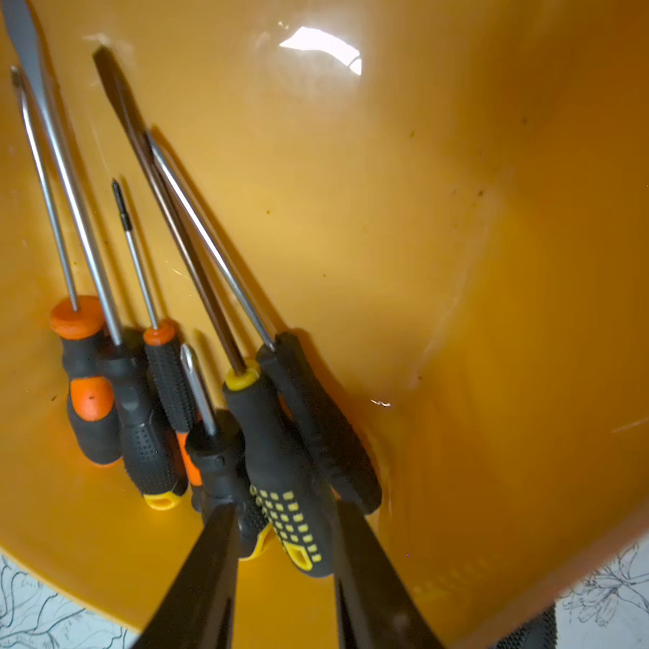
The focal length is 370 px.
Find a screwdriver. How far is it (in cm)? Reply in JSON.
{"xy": [216, 447], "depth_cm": 14.1}
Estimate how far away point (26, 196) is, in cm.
12.3
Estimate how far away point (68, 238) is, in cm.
13.1
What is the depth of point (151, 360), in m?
0.139
